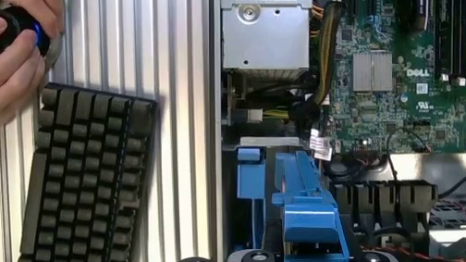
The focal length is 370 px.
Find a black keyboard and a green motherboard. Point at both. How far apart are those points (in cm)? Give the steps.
Black keyboard: pixel (72, 208), depth ≈ 40.5 cm
Green motherboard: pixel (447, 60), depth ≈ 39.7 cm
Difference in the image plane ≈ 44.8 cm
Depth difference = 40.5 - 39.7 = 0.8 cm
Straight-line distance = sqrt(difference in the image plane^2 + depth difference^2) = sqrt(44.8^2 + 0.8^2) = 44.8 cm
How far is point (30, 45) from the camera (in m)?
0.373
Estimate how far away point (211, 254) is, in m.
0.445
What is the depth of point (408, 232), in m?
0.341
